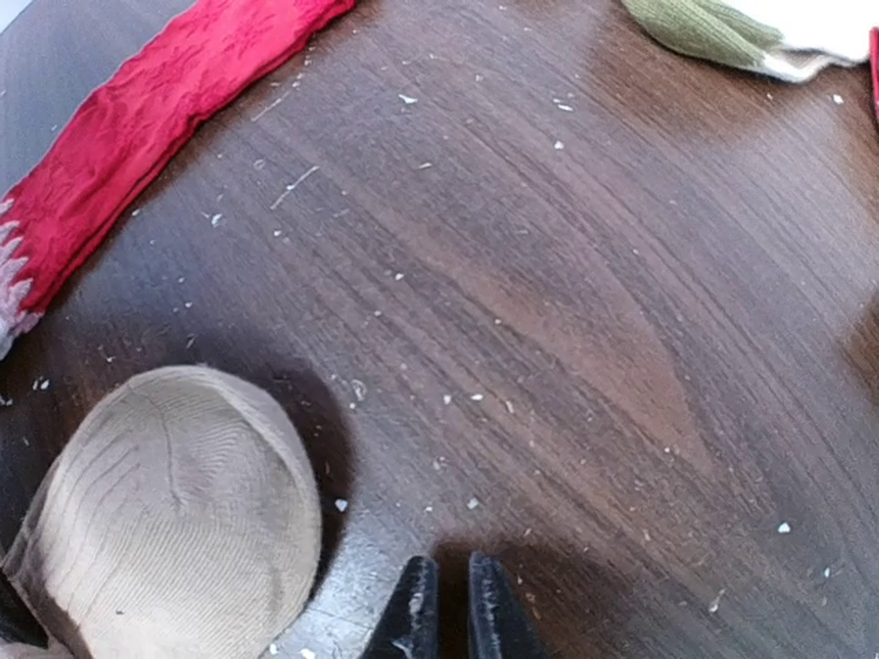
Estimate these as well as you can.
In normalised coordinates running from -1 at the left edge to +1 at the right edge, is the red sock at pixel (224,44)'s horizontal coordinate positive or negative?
Negative
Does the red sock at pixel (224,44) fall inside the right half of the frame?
No
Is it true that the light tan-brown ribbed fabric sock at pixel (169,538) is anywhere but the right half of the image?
Yes
